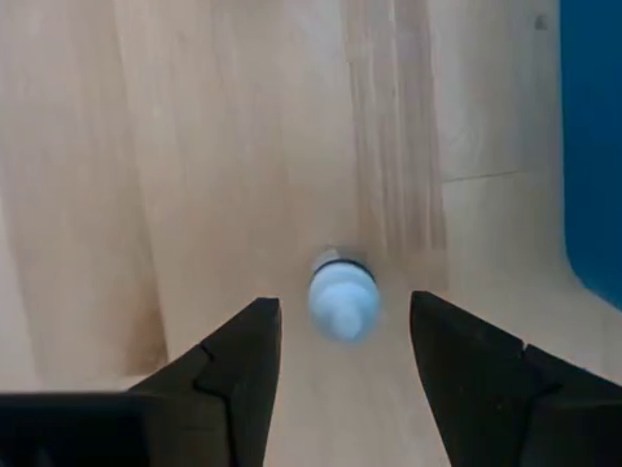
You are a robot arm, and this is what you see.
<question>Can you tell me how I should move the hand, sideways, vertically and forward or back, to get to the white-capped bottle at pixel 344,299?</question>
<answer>0 mm to the left / 0 mm up / 4 mm forward.</answer>
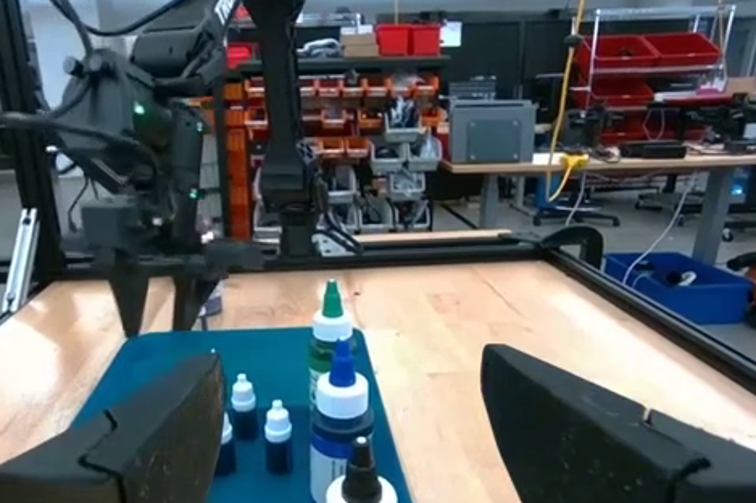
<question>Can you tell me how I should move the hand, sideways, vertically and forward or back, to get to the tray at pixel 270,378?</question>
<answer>40 mm to the left / 174 mm down / 276 mm forward.</answer>
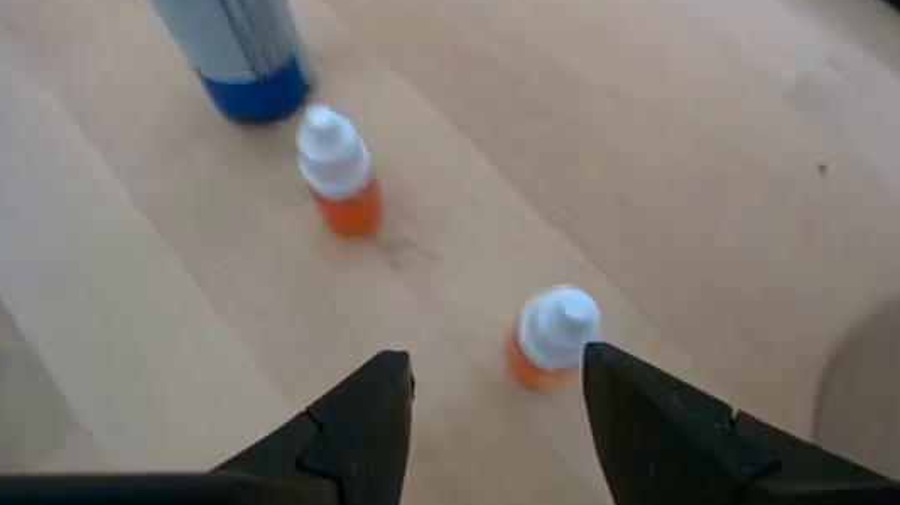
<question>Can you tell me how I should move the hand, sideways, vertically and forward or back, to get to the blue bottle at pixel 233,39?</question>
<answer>69 mm to the left / 62 mm up / 67 mm forward.</answer>
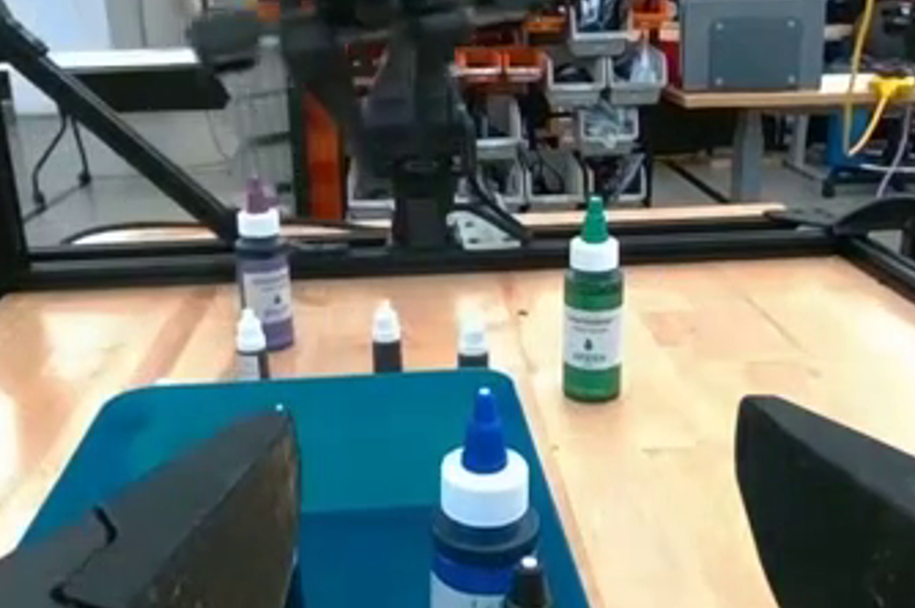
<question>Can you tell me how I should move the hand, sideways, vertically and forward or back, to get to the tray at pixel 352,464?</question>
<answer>52 mm to the left / 179 mm down / 274 mm forward.</answer>
